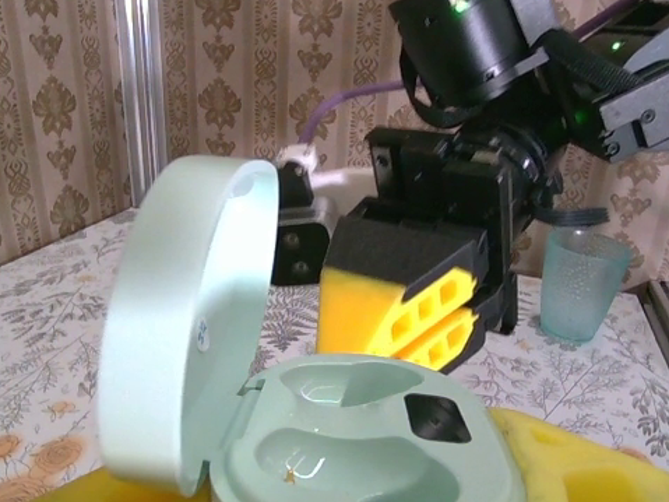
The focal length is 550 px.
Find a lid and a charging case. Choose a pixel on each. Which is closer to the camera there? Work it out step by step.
Lid: pixel (187, 306), depth ≈ 5.1 cm
Charging case: pixel (348, 467), depth ≈ 7.1 cm
Compare the depths: 5.1 < 7.1
Answer: lid
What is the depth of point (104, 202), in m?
0.775
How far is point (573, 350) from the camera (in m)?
0.528
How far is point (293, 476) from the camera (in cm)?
6.9
